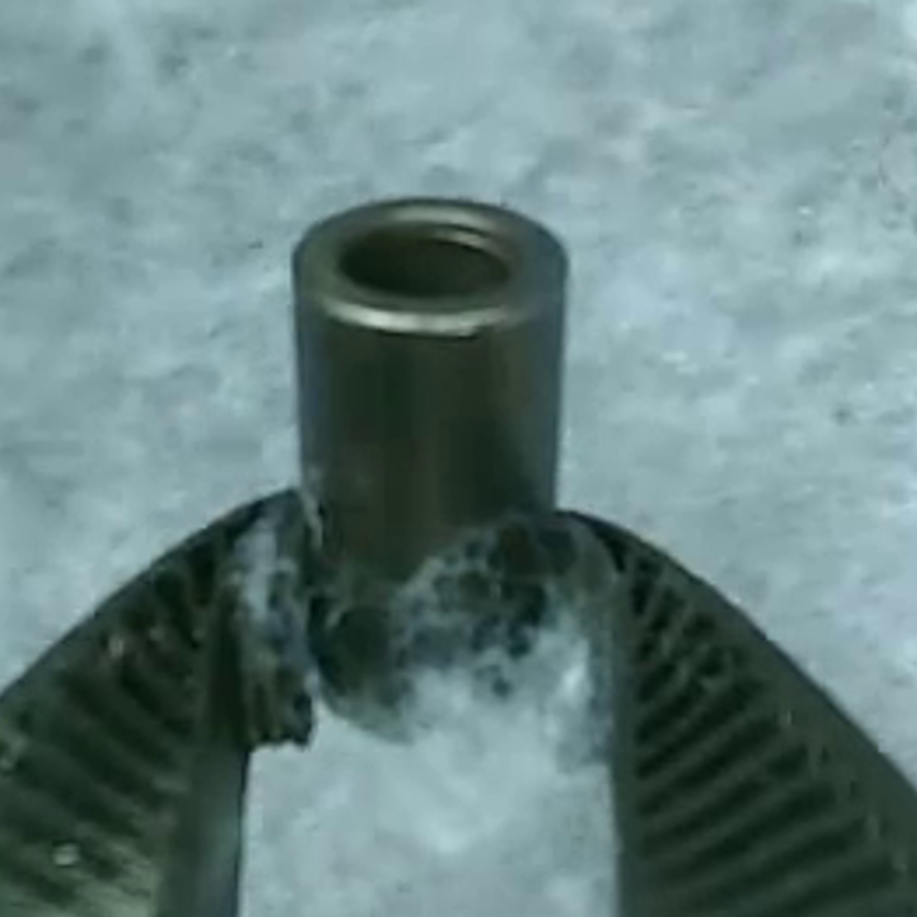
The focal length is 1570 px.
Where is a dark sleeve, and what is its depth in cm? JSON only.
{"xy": [425, 348], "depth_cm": 9.8}
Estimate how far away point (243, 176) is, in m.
0.147
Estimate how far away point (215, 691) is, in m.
0.102
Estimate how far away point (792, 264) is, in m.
0.144
